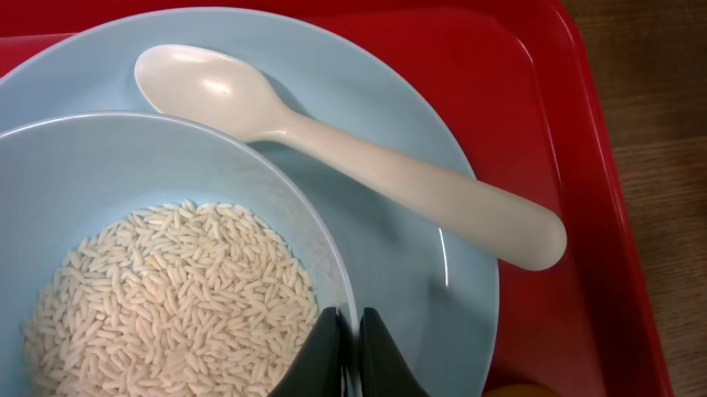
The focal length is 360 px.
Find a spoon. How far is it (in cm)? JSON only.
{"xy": [202, 87], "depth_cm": 12.2}
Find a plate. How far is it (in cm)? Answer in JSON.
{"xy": [423, 276], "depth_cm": 13.4}
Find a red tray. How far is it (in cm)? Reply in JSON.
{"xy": [489, 56], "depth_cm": 15.9}
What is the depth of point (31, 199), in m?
0.104
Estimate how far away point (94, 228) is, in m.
0.118
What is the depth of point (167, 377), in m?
0.114
